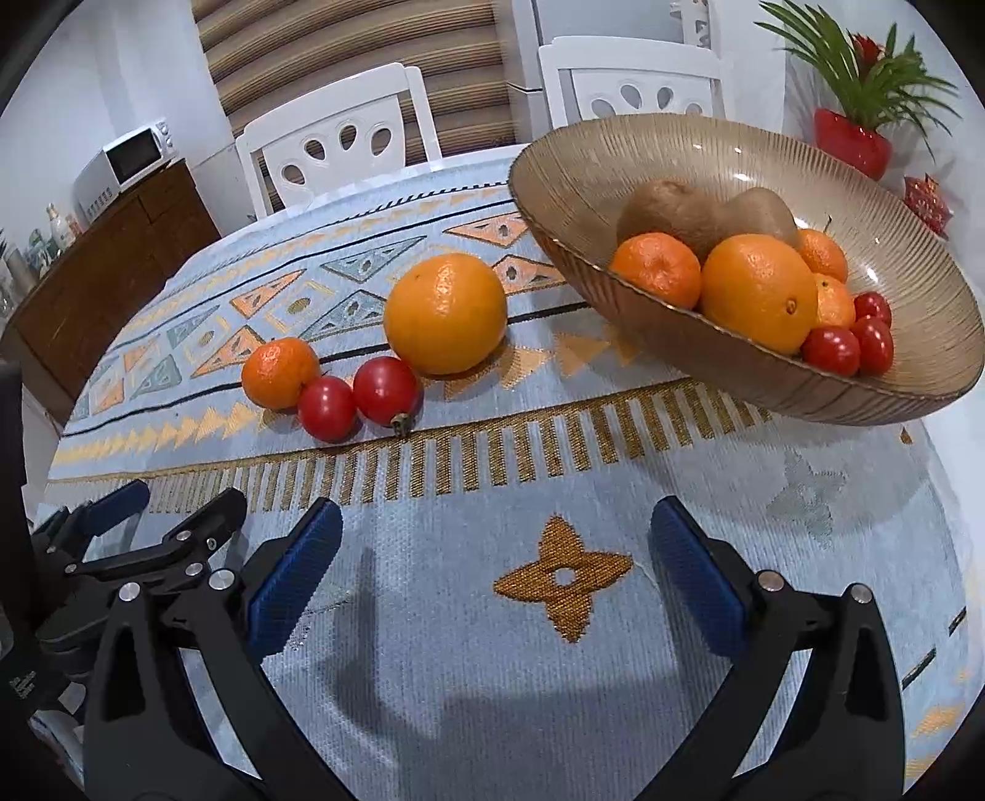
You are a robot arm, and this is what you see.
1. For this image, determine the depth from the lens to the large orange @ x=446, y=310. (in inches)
around 5.8 in
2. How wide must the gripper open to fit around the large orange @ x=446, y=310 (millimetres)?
around 54 mm
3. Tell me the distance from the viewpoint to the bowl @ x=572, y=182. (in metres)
around 0.206 m
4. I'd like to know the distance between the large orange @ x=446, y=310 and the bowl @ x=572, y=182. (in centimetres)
around 13.3 cm
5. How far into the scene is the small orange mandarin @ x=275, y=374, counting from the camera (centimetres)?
around 15.9 cm
